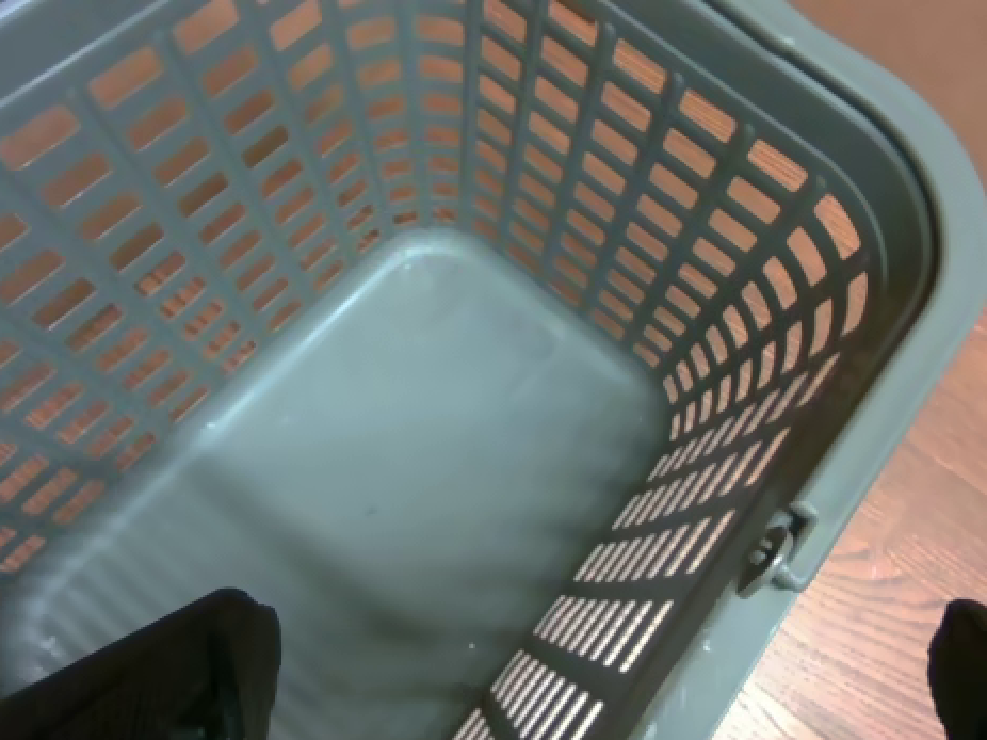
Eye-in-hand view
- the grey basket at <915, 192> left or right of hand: Right.
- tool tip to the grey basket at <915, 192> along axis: 154mm.
